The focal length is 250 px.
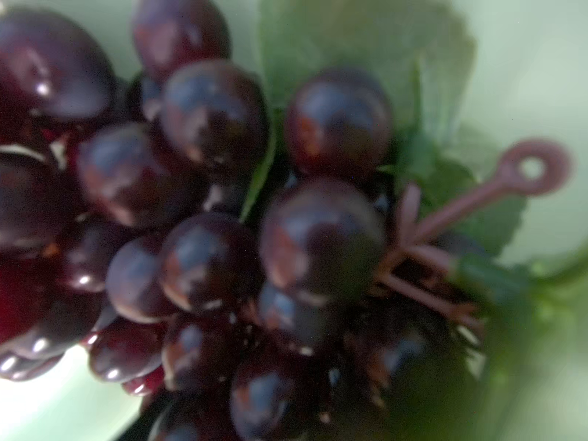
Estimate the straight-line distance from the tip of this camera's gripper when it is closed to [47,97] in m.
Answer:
0.104

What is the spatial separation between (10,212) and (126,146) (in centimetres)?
2.9

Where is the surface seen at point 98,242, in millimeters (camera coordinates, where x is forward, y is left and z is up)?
(69, 53, -5)

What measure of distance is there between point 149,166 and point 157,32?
1.20 inches

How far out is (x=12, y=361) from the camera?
75 mm

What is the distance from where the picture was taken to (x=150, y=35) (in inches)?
2.38

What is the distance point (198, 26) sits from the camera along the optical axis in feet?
0.197

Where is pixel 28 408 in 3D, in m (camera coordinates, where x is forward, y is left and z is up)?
(0.112, 0.114, -0.076)

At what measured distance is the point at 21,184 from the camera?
60 millimetres

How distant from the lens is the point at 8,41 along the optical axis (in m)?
0.055

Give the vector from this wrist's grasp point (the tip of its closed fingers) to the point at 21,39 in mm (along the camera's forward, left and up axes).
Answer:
(-41, 63, 86)

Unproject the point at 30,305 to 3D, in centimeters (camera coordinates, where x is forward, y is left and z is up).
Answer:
(6.5, 6.7, -2.0)

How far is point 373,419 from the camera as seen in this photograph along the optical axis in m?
0.054

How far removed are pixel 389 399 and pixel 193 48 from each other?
8.8 centimetres

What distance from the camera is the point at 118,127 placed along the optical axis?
0.205 feet

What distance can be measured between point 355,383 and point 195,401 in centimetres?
4.4

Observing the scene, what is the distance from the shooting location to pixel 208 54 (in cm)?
6.3

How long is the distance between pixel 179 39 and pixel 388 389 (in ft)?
0.290

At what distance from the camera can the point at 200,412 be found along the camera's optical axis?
0.222 ft
